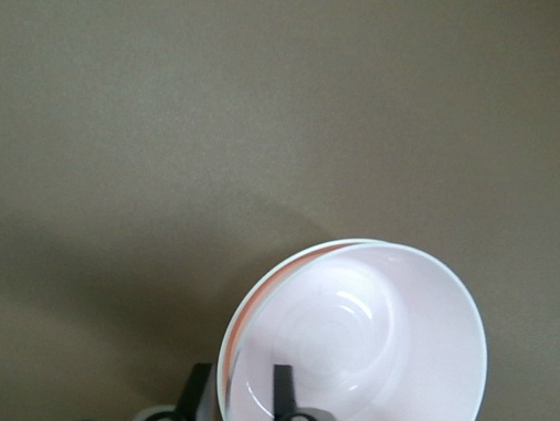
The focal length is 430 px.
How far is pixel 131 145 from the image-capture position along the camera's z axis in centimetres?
20.5

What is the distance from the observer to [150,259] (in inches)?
8.28

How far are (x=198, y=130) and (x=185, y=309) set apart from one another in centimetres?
9.0

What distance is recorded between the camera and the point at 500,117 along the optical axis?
23.8cm

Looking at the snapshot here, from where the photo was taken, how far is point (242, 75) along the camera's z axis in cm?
21.2

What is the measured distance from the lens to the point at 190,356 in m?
0.217

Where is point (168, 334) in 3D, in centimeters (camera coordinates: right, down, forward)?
(-5.7, 6.3, 21.4)

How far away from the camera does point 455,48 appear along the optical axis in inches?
9.05

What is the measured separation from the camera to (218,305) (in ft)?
0.714

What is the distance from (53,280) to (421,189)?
0.193m

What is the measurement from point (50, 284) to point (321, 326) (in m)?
0.136

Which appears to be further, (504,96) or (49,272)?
(504,96)

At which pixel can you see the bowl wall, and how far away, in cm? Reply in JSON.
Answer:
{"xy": [356, 334], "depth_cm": 22.1}

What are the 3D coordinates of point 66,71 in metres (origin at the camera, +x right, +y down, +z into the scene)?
(-0.099, -0.065, 0.198)

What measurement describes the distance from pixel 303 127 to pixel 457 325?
0.121 m

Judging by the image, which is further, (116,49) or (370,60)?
(370,60)

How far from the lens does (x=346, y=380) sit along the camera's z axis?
22.3 centimetres

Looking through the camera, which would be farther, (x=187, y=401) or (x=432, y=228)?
(x=432, y=228)
